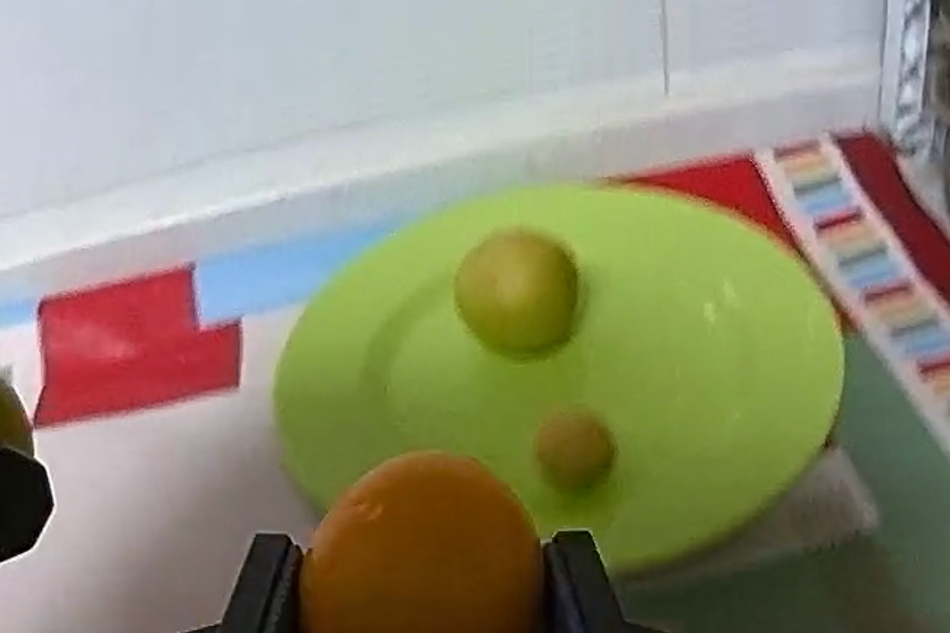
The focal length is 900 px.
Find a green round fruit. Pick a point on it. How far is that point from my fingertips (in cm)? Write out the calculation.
Where the fingertips would meet: at (427, 561), depth ≈ 12.9 cm
Green round fruit: at (516, 283), depth ≈ 33.6 cm
Ahead = object depth − fingertip depth = 33.6 − 12.9 = 20.7 cm
Right of the fingertips ≈ 3.5 cm
Down from the fingertips ≈ -4.8 cm
Distance = √(ahead² + right² + down²) = √(20.7² + 3.5² + (-4.8)²) = 21.5 cm
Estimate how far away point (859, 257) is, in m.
0.37
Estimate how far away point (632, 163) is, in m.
0.43
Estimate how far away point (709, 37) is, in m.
0.42
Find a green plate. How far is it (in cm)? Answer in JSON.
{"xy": [709, 343], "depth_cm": 34.2}
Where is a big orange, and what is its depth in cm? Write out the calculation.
Pixel: (426, 559)
Edges: (299, 590), (541, 590)
Size in the image = 541 − 299 = 242 px
True size ≈ 3.0 cm
Distance = focal length × true size / size in the image = 900 × 3.0 / 242 = 11.2 cm
